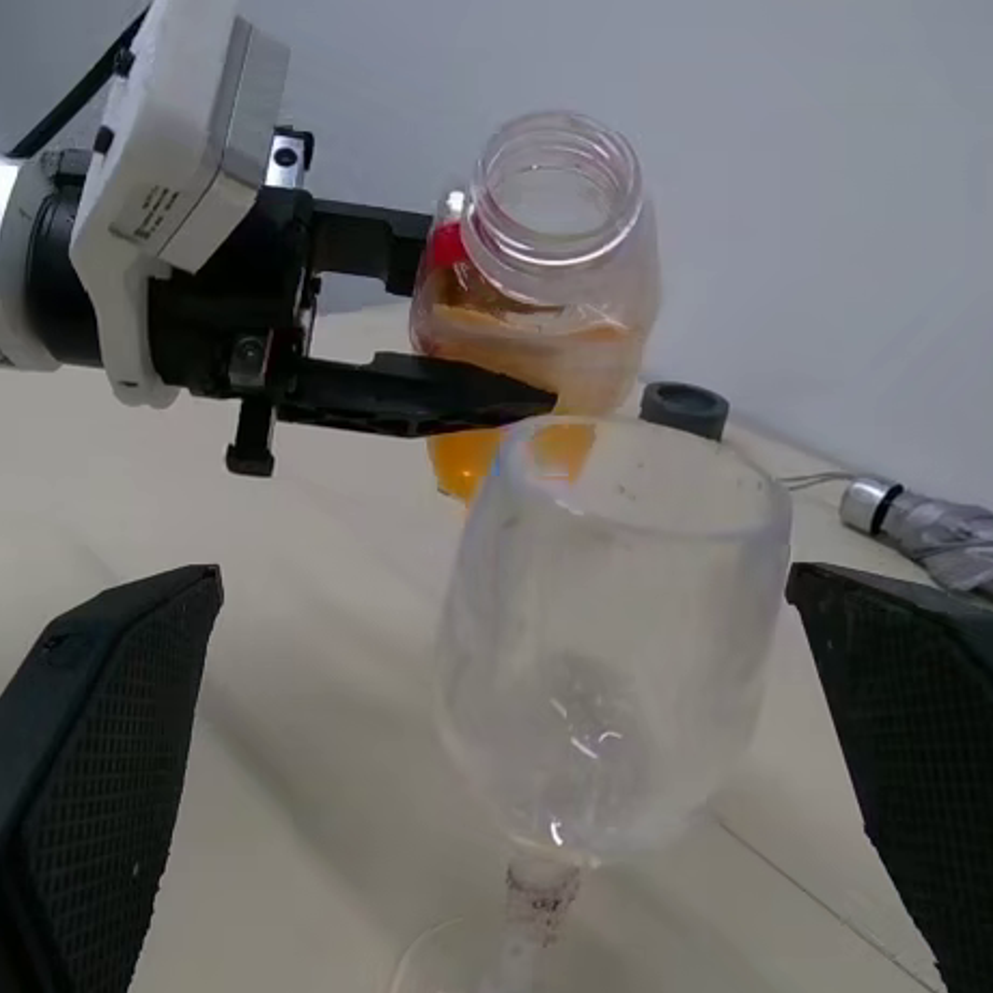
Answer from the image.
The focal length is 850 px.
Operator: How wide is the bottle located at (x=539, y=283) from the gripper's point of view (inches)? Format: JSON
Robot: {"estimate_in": 2.5}
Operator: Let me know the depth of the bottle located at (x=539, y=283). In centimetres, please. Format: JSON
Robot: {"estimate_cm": 21.6}
